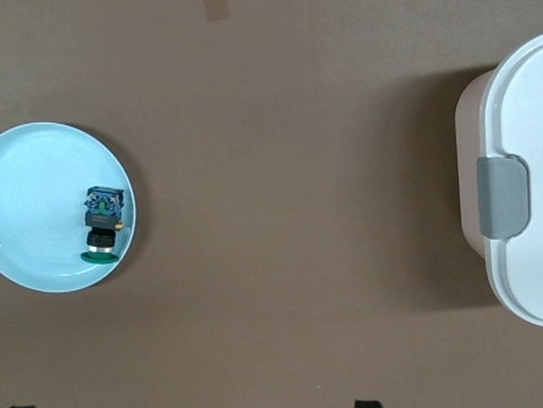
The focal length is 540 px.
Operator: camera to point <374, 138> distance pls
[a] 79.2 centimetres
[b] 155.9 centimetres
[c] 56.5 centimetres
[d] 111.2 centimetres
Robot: [c] 56.5 centimetres
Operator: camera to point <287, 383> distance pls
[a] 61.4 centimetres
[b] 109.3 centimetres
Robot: [a] 61.4 centimetres
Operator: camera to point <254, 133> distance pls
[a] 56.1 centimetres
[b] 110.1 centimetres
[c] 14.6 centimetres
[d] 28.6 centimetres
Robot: [a] 56.1 centimetres
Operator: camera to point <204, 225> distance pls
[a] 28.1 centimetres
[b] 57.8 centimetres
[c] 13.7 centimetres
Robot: [b] 57.8 centimetres
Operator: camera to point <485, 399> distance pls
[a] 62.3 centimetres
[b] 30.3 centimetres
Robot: [a] 62.3 centimetres
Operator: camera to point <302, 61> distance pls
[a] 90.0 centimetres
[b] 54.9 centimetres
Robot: [b] 54.9 centimetres
